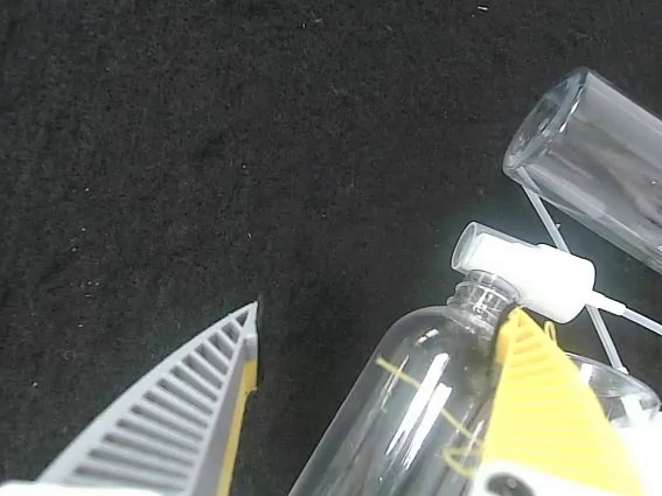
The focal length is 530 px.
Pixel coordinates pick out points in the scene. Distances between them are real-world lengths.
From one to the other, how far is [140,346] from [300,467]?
61mm

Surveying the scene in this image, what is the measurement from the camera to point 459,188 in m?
0.193

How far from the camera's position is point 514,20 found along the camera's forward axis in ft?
0.701

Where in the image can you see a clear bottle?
[411,427]

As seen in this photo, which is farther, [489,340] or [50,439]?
[50,439]

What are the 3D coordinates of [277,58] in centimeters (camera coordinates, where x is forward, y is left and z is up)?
(19.4, 2.0, 6.9)

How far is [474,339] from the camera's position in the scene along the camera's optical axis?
0.417 feet

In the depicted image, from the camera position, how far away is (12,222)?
0.540 feet

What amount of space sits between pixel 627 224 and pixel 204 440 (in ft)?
0.443

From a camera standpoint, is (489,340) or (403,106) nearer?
(489,340)

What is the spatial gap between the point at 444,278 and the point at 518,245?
0.148 feet

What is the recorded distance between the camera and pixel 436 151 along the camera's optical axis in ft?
0.640

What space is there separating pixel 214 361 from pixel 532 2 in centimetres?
19.5

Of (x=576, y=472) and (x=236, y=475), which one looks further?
(x=236, y=475)

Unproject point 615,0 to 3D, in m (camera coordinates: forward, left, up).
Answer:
(0.223, -0.119, 0.103)

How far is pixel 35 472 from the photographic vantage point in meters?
0.150

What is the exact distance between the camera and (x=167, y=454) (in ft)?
0.278

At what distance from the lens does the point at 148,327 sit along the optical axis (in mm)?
164
